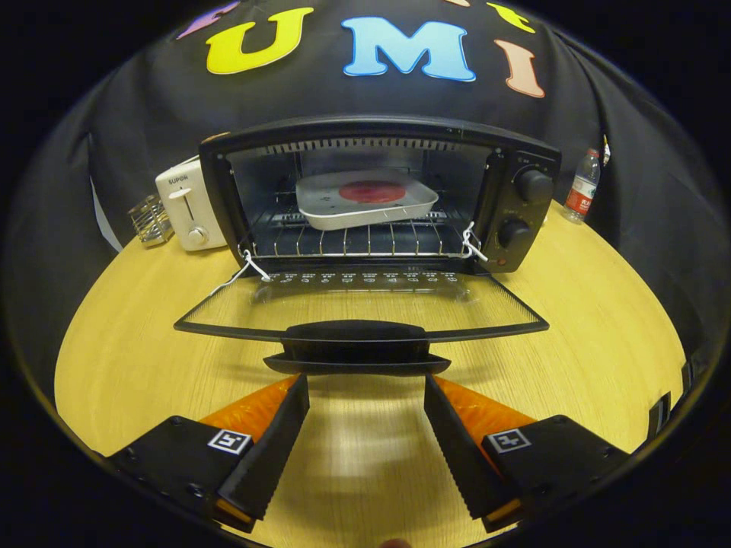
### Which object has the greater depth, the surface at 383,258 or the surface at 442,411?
Out of the surface at 383,258 and the surface at 442,411, the one further from the camera is the surface at 383,258.

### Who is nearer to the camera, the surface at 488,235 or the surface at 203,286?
In the depth comparison of the surface at 488,235 and the surface at 203,286, the closer one is the surface at 488,235.

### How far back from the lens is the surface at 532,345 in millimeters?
As far as I can tell, the surface at 532,345 is 190 mm from the camera.

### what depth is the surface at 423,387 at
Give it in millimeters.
The range from the camera to the surface at 423,387 is 172 mm.

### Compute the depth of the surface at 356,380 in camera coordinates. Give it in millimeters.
In camera coordinates, the surface at 356,380 has a depth of 179 mm.

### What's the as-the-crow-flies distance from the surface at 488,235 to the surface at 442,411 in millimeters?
The surface at 488,235 and the surface at 442,411 sit about 189 mm from each other.

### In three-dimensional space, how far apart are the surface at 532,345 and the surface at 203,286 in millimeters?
The real-world distance between the surface at 532,345 and the surface at 203,286 is approximately 385 mm.

